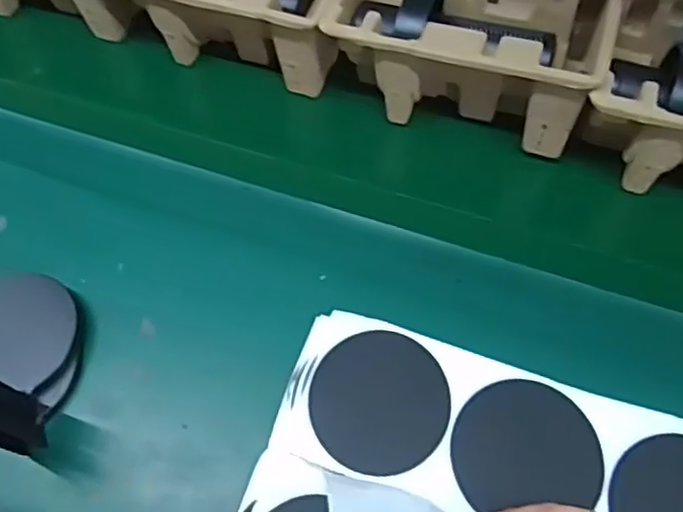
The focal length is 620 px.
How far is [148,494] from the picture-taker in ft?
1.434

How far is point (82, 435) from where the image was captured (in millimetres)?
458

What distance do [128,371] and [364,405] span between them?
0.591 ft

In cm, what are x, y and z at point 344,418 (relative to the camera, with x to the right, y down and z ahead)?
(0.2, 10.9, 43.3)

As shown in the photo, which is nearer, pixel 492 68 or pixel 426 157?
pixel 492 68

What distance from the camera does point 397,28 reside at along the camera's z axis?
502mm

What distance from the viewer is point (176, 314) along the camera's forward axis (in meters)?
0.504

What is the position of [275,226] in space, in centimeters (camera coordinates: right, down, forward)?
(-5.8, -2.6, 54.2)

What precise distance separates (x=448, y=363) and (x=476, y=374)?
0.068ft

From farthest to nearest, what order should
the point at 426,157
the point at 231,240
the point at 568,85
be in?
the point at 426,157, the point at 231,240, the point at 568,85

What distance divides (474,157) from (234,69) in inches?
10.48

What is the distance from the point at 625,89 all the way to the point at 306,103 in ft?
1.005

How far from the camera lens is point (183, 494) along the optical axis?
43.6 centimetres

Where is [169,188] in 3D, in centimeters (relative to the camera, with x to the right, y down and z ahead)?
(-15.4, -6.1, 55.4)

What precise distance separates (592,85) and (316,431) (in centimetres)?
31.3

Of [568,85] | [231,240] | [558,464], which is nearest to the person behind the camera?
[558,464]

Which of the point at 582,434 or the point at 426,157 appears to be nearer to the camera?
the point at 582,434

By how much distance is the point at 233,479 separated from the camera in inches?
17.15

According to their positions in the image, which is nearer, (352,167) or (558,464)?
(558,464)

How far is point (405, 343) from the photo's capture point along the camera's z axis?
1.488ft

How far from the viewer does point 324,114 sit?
0.642 meters

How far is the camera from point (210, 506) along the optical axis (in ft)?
1.409

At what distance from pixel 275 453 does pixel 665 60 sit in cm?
44.8
